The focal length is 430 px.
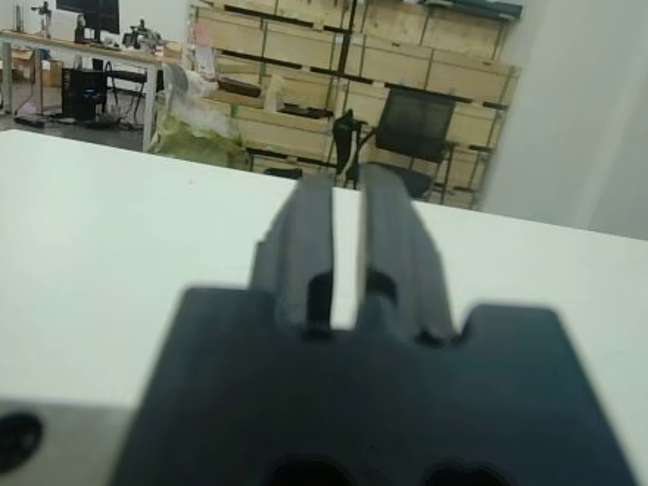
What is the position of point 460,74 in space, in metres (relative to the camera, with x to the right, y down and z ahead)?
(0.845, -1.047, 2.601)

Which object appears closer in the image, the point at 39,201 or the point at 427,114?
the point at 39,201

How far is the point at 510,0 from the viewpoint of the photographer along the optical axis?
261.4 cm

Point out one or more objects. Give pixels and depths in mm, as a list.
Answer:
- chair (410, 133): 2457 mm

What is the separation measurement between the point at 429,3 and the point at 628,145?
1.433m

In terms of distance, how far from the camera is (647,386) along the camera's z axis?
1.002ft

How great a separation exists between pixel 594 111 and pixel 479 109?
0.632 meters

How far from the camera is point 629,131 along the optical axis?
214.5 cm

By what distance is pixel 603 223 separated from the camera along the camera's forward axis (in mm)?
2257

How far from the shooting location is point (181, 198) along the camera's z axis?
1.699 feet

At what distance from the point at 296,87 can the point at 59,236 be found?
9.199ft

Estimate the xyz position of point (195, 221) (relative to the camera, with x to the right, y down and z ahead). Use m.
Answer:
(-0.135, -0.023, 0.462)

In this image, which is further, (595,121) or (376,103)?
(376,103)

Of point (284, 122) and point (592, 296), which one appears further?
point (284, 122)

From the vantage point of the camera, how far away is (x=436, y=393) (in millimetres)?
51

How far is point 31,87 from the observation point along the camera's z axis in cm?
426.2

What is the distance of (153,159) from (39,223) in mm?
271

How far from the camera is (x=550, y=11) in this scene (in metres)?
2.200
